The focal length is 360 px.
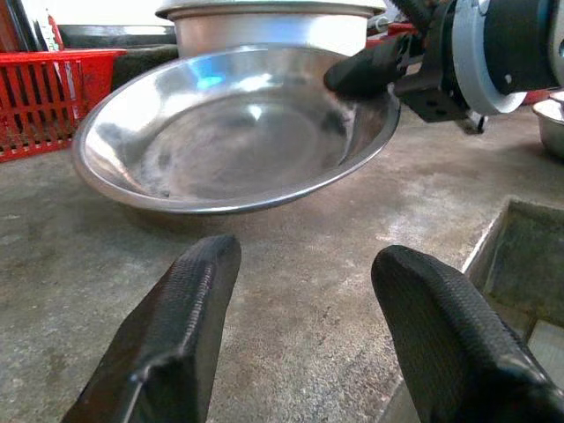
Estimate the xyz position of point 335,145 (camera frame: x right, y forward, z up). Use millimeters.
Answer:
(32, 227, 42)

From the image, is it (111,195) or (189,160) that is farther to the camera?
(189,160)

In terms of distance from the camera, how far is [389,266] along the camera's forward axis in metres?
0.10

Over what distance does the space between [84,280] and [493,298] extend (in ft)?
0.84

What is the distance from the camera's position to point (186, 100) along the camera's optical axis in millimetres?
275

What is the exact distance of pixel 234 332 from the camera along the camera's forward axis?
12.7cm

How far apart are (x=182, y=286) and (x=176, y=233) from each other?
12.7 cm

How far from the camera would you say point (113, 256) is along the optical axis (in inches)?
6.80

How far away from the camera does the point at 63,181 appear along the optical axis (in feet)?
0.87

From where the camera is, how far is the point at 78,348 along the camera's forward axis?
0.12m

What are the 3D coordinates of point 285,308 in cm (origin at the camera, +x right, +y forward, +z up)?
(0.0, 13.7, -3.7)

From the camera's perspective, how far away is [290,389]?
0.11 m

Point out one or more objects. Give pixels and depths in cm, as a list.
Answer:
- raised plate (229, 133): 25.6 cm

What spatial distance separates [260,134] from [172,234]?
0.329 ft

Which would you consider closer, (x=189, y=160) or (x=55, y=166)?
(x=189, y=160)

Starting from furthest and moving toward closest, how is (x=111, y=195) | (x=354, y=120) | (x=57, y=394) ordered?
(x=354, y=120) → (x=111, y=195) → (x=57, y=394)

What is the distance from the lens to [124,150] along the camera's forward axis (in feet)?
0.75

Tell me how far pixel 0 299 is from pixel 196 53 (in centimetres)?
26.9
